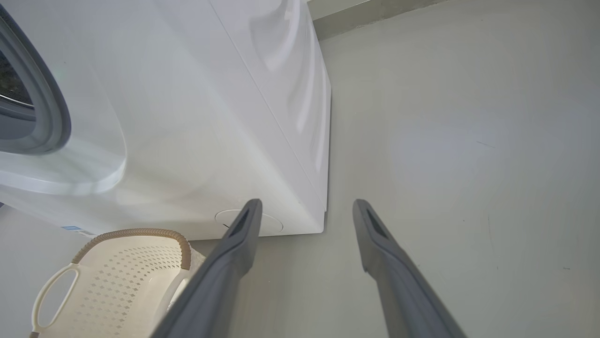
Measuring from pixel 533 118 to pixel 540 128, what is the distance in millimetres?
24

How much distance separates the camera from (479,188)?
346 mm

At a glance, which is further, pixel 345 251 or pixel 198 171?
pixel 345 251

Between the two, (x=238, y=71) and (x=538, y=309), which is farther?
(x=538, y=309)

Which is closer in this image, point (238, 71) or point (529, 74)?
point (238, 71)

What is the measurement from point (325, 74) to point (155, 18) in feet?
1.59

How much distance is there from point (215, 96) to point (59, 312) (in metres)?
0.48

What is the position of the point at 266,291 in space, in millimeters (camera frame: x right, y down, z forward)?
(-57, 205, 377)

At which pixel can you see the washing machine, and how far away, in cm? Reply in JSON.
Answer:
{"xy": [187, 117], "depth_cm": 18.9}

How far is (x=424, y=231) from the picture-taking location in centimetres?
34.0

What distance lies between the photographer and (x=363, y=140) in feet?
1.59

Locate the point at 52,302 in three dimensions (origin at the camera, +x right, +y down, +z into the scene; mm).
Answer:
(-423, 229, 361)

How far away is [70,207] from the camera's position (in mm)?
377

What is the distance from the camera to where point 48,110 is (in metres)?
0.22

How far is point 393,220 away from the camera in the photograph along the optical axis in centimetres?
36.5

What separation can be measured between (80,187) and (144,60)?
312 millimetres

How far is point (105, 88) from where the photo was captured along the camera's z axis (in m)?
0.17

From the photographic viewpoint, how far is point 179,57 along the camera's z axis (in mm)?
147
